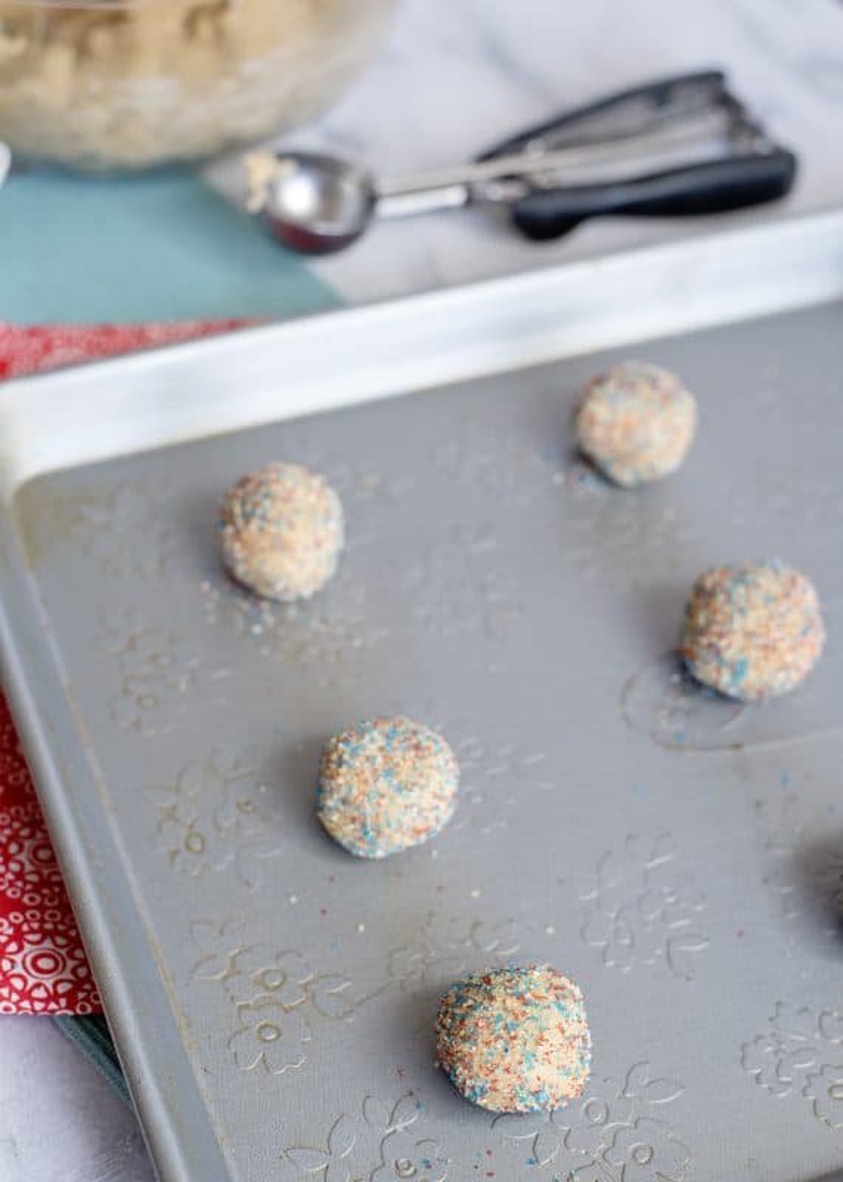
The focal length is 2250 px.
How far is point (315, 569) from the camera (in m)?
0.638
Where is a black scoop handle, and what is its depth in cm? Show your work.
Location: (660, 194)
Endpoints: (513, 217), (796, 167)
Size in the image = sqrt((796 - 513)**2 + (217 - 167)**2) = 287 px
Physical size ~ 9.4 cm
Distance = focal length * physical size / size in the image = 2250 * 9.4 / 287 = 73.7 cm
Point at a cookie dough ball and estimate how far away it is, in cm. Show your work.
Location: (515, 1039)
Endpoints: (437, 1017), (589, 1061)
Size in the image = sqrt((589 - 437)**2 + (1061 - 1017)**2) = 158 px
Physical size ~ 3.9 cm
Distance = focal length * physical size / size in the image = 2250 * 3.9 / 158 = 55.5 cm
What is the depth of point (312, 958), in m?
0.584
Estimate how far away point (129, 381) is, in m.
0.664
